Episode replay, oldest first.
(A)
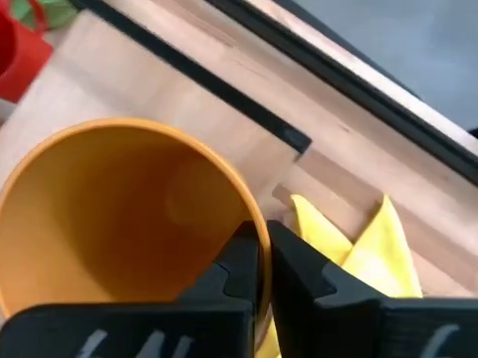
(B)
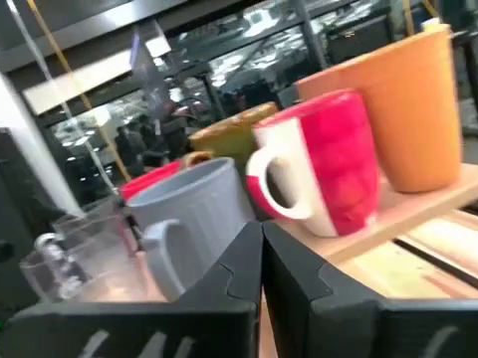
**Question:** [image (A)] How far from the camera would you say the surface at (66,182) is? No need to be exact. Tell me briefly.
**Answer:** Around 11cm.

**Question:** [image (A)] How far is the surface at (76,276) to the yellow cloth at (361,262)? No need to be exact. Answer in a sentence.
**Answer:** I'd say 31cm.

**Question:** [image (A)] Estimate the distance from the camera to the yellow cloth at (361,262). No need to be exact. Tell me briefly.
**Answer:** Somewhere near 35cm.

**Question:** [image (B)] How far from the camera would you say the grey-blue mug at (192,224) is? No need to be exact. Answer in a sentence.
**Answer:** Its depth is about 21cm.

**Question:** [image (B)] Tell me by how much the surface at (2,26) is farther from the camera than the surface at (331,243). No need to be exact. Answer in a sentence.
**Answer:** It's 308cm deeper.

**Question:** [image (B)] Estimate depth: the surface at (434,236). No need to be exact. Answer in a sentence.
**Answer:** It's about 46cm away.

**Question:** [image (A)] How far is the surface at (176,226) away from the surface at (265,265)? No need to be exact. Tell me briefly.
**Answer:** Just about 8cm.

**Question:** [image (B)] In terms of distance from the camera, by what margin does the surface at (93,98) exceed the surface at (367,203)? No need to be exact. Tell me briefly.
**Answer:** Close to 344cm.

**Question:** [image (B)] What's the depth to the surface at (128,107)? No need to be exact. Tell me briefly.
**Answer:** Around 376cm.

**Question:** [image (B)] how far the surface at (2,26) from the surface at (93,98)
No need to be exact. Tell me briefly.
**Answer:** Close to 113cm.

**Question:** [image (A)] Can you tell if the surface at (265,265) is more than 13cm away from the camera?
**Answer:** No

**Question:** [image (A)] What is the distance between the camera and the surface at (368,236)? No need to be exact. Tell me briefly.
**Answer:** Estimated at 35cm.

